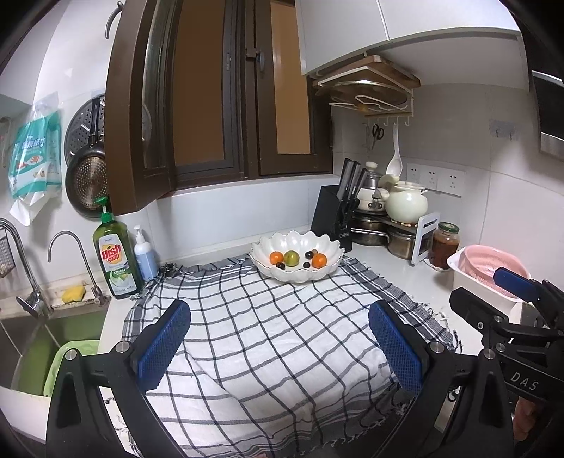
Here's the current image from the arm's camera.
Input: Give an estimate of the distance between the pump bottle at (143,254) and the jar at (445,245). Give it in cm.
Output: It's about 93.6cm.
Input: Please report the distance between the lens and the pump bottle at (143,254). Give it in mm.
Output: Maybe 544mm.
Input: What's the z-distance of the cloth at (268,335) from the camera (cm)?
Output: That's 41.1cm.
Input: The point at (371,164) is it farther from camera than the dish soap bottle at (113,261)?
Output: Yes.
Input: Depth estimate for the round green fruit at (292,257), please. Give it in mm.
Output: About 652mm from the camera.
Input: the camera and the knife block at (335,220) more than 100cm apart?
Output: No.
